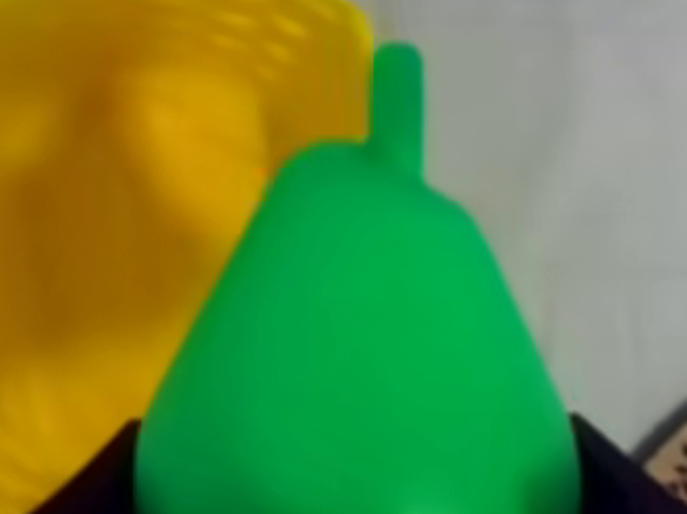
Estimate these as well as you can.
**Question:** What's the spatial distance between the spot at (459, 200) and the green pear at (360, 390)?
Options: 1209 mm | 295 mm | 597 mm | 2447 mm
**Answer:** 295 mm

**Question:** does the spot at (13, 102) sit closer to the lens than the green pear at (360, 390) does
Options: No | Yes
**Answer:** No

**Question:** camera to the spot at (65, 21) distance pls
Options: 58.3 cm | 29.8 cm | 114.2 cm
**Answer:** 29.8 cm

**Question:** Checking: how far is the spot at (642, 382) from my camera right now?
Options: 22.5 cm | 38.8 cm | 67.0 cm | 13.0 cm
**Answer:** 38.8 cm

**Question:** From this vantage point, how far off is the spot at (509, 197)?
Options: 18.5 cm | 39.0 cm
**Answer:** 39.0 cm

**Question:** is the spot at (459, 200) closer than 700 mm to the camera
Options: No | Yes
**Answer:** Yes

